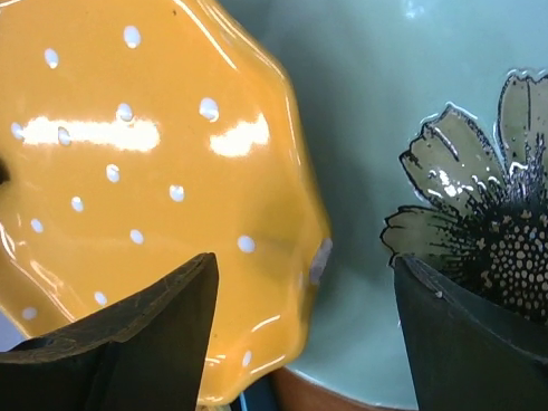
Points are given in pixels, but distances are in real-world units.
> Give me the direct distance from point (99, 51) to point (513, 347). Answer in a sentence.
From point (99, 51) to point (513, 347) it is 16.6 centimetres.
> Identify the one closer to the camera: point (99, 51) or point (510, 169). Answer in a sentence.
Of point (99, 51) and point (510, 169), nearest the camera position is point (510, 169).
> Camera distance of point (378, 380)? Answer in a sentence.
The camera is separated from point (378, 380) by 15.6 centimetres.
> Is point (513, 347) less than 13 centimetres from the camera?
Yes
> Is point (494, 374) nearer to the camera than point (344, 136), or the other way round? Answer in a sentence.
Checking point (344, 136) against point (494, 374), the one with less depth is point (494, 374).
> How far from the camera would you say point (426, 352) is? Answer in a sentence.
The camera is separated from point (426, 352) by 10.8 centimetres.
